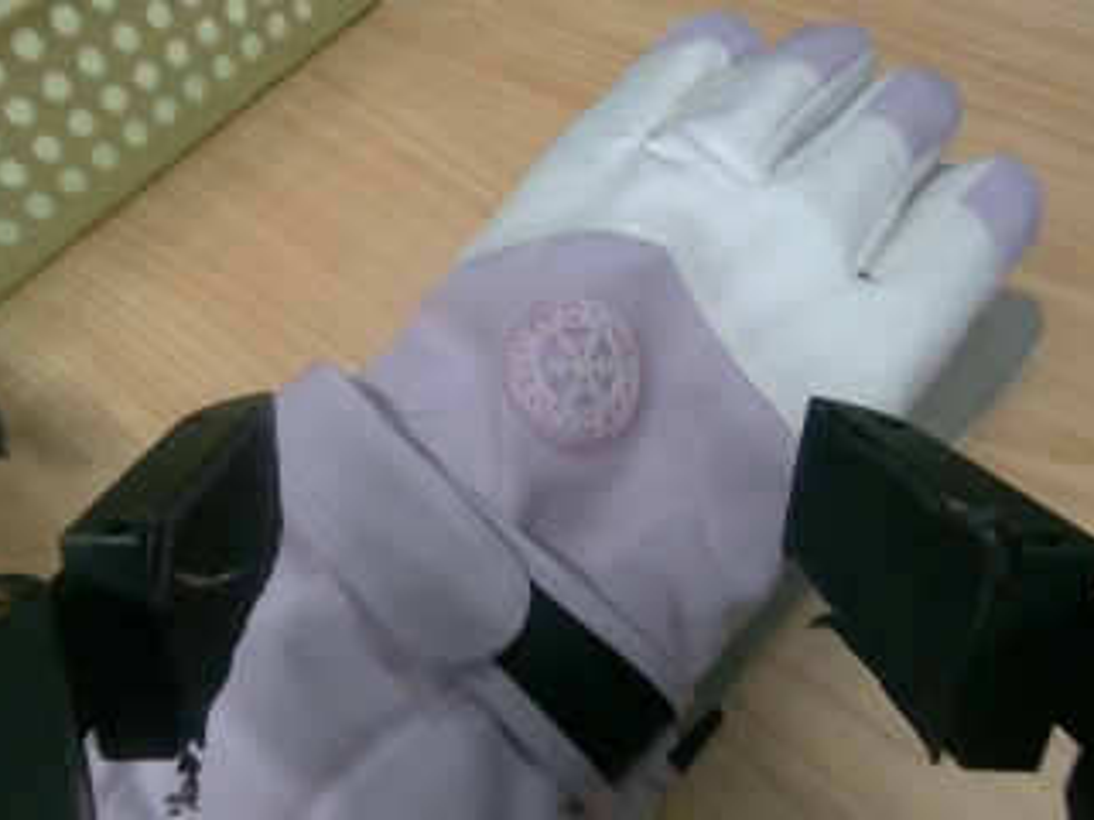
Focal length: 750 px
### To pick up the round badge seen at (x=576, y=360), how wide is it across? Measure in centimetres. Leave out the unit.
2.3

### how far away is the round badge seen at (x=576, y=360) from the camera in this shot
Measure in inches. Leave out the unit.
5.0

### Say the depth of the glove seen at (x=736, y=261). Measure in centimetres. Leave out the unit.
14.1

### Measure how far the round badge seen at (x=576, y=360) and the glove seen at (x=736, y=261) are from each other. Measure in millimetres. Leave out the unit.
41

